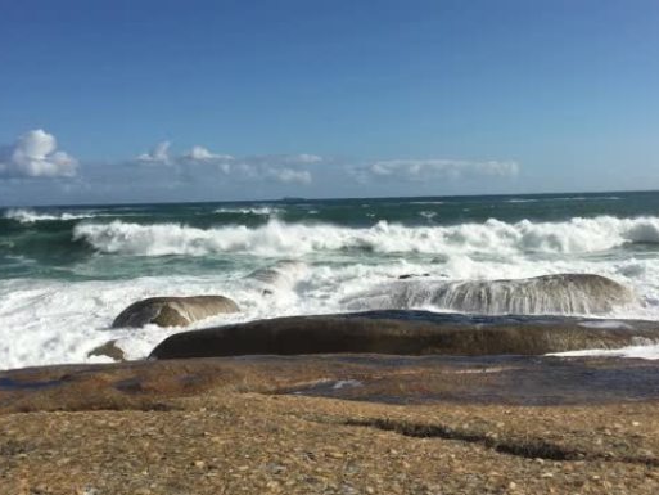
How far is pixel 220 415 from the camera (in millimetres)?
6652

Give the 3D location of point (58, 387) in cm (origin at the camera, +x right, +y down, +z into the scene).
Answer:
(-323, 167, 918)

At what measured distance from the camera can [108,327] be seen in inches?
628

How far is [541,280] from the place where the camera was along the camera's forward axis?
51.0 ft

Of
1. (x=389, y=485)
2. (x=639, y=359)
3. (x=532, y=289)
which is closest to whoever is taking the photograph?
(x=389, y=485)

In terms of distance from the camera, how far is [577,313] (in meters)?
14.6

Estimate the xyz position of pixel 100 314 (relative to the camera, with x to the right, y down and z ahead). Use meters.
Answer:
(-5.20, 1.52, 17.48)

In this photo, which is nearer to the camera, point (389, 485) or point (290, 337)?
point (389, 485)

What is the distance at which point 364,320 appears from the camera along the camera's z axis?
12.6m

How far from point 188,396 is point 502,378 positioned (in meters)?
3.76

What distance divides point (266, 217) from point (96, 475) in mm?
43171

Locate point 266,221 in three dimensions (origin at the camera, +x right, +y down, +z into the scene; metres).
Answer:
(-3.75, -1.53, 45.33)

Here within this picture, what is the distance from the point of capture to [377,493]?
4441 mm

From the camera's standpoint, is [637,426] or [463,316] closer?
[637,426]

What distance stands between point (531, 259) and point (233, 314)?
1584 cm

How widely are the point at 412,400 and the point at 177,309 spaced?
8404 mm

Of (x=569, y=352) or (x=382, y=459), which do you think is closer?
(x=382, y=459)

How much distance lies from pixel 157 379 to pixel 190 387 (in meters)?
0.52

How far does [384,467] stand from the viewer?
195 inches

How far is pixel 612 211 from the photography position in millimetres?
56366

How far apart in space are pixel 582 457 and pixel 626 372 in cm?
452

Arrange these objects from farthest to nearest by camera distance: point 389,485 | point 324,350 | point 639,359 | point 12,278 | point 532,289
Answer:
point 12,278
point 532,289
point 324,350
point 639,359
point 389,485

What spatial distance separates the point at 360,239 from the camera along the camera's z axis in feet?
119
